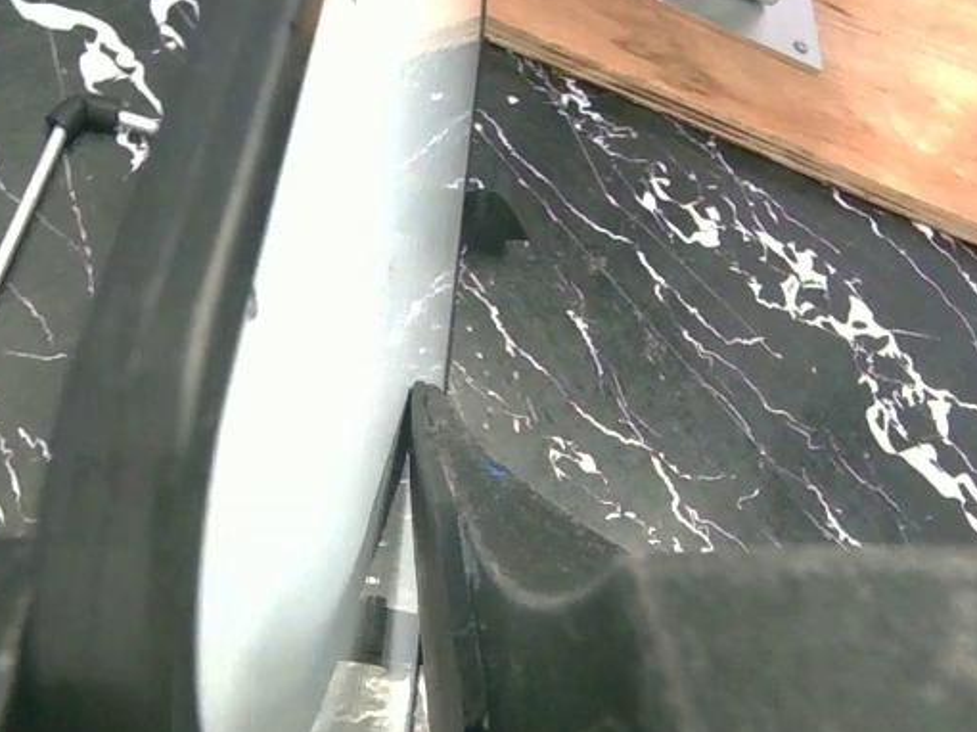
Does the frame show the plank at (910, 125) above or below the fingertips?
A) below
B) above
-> B
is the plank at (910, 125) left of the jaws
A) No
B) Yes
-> A
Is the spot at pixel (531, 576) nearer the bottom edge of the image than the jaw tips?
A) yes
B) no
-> A
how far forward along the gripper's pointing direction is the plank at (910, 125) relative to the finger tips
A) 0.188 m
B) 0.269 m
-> B
